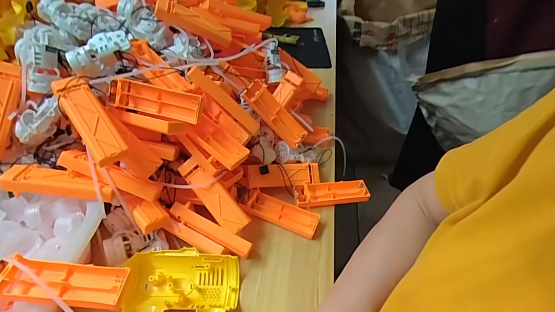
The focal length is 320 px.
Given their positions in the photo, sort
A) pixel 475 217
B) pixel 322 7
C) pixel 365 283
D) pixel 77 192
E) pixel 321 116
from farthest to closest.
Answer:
pixel 322 7
pixel 321 116
pixel 77 192
pixel 365 283
pixel 475 217

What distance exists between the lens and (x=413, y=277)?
0.264 m

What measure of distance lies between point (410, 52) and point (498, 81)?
0.692 metres

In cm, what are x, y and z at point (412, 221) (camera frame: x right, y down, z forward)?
(14.5, 7.0, 34.3)

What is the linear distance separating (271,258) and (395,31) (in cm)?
98.6

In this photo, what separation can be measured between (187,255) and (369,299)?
20.6 centimetres

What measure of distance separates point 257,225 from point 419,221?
0.668 ft

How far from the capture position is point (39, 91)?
366 millimetres

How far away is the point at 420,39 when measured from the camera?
1.180m

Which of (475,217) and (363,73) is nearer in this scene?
(475,217)

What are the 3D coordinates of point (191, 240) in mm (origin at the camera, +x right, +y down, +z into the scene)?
(-103, 102, 382)

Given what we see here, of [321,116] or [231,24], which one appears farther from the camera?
[321,116]

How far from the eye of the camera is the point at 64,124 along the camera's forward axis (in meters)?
0.359

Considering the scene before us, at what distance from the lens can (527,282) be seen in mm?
181

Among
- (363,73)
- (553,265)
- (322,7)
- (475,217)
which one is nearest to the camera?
(553,265)

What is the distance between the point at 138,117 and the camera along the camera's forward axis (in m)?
0.365

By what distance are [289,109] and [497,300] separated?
0.380 meters

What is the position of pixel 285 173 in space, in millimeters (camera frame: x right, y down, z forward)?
(11, 25, 457)

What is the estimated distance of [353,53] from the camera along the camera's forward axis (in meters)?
1.161

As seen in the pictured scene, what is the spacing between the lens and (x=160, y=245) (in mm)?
391

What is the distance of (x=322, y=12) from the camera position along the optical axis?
1029 millimetres

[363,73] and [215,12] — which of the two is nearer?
[215,12]

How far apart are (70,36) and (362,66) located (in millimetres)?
995
